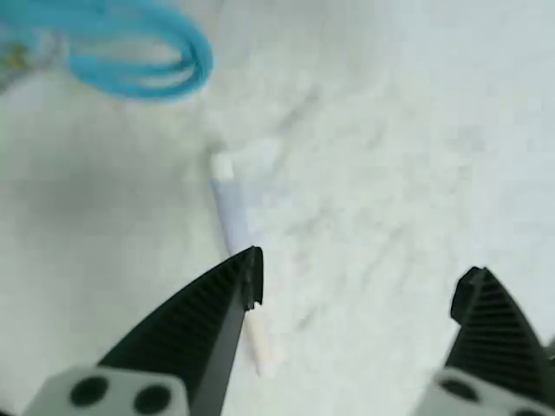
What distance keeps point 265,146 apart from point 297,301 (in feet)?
0.289

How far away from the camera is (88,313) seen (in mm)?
220

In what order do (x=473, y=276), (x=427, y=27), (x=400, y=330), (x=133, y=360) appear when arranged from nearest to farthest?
(x=133, y=360), (x=473, y=276), (x=427, y=27), (x=400, y=330)

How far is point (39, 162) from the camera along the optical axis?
190 millimetres

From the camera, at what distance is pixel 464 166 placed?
190 millimetres

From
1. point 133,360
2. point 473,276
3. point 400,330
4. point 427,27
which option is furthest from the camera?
point 400,330

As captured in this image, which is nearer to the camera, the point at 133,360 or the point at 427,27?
the point at 133,360

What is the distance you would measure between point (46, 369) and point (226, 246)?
0.459 ft

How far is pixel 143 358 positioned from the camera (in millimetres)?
85

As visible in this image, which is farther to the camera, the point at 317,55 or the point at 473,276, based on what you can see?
the point at 317,55

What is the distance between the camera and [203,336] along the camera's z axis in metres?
0.094

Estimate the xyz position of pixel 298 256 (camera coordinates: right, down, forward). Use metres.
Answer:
(0.007, 0.025, 0.206)

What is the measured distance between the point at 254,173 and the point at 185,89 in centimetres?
4.9

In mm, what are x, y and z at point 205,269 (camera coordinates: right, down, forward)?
(-44, 33, 210)

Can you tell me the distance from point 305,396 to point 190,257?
11.7 centimetres

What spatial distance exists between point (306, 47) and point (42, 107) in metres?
0.124

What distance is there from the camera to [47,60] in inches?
6.87

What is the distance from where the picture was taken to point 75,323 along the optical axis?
22.2 cm

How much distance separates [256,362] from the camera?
23.4cm

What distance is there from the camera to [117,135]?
0.609 ft

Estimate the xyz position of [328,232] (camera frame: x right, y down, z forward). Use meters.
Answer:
(0.022, 0.013, 0.202)

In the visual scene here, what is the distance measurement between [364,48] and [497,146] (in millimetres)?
79

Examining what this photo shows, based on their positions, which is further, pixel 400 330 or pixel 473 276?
pixel 400 330
